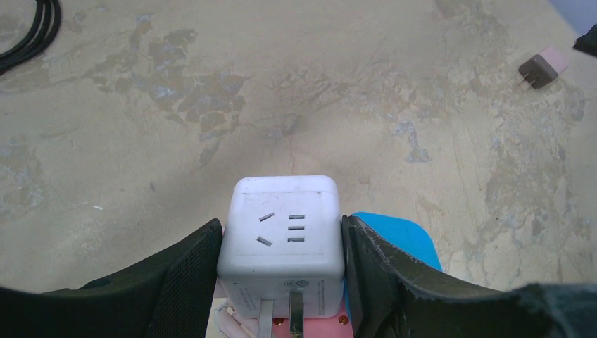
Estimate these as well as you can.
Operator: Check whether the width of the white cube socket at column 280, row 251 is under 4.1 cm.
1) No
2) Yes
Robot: 1)
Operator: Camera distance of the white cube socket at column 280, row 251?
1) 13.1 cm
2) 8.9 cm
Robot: 1)
